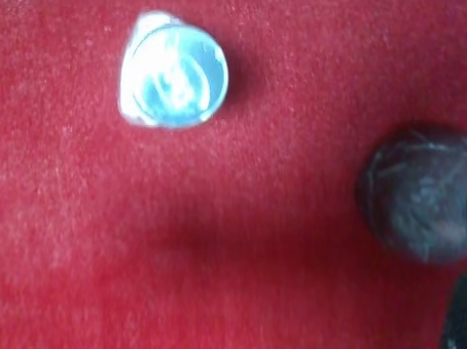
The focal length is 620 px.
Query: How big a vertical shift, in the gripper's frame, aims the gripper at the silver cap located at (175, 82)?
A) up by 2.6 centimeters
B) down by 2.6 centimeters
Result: A
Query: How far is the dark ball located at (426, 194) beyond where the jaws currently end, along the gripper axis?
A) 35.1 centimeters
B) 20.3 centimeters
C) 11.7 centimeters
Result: C
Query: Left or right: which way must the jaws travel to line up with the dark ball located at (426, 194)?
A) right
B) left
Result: A
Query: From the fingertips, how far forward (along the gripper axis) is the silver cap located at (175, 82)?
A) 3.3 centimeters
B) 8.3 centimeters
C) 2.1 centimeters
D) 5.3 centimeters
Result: B
